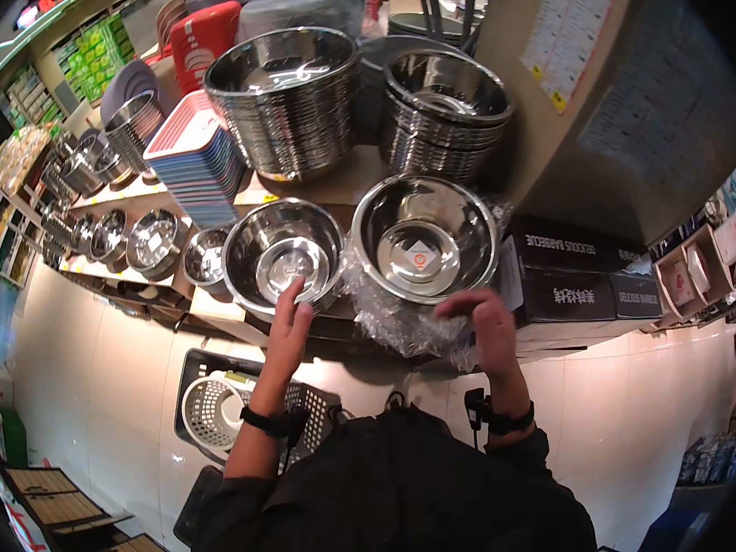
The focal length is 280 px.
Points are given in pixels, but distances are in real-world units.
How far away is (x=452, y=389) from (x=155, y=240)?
1410 millimetres

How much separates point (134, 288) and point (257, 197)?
82.7 cm

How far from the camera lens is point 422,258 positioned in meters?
0.511

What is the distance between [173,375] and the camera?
1269mm

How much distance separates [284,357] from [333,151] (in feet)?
1.359

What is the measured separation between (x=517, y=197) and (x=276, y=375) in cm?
48.5

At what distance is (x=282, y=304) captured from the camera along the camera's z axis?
1.290 feet

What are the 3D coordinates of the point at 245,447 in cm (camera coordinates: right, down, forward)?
(-17.3, 24.9, 32.5)

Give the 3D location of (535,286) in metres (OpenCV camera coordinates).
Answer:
(0.284, 0.019, 0.419)

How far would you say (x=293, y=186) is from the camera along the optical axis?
0.611 metres

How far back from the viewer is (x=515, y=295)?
0.442m

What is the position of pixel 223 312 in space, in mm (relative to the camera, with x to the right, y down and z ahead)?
(-409, 105, 724)

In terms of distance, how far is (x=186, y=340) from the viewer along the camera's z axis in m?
1.340

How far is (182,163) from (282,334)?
1.457ft

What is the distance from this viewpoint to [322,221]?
1.886ft

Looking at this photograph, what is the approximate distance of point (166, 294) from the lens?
2.933 feet

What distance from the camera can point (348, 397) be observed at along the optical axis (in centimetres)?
128.6

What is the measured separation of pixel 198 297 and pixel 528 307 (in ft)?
2.791
